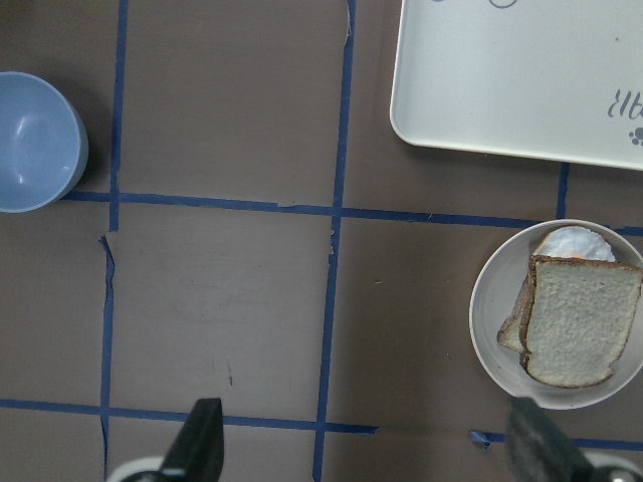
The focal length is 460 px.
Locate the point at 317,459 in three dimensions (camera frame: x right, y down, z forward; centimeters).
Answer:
(-0.9, 24.6, 52.0)

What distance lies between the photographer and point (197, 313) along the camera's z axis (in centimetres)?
51.1

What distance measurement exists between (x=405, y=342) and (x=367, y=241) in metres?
0.120

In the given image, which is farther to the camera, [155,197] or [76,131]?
[155,197]

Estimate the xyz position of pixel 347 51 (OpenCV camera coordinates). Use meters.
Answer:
(0.022, -0.200, 0.493)

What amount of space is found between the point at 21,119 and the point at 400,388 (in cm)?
50.1

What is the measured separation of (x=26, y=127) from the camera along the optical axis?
1.625ft

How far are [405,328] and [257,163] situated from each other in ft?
0.794

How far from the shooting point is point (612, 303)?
46.4 cm

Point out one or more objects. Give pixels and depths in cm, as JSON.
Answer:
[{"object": "plate", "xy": [487, 301], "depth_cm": 50.3}]

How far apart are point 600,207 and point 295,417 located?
405mm

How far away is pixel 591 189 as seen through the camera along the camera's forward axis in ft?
1.644

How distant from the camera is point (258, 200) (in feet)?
1.652

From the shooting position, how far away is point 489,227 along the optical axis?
1.652 feet

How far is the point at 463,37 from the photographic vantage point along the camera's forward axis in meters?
0.490

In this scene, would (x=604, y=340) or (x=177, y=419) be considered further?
(x=177, y=419)

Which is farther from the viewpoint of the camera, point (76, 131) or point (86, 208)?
point (86, 208)

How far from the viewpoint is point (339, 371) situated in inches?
20.22
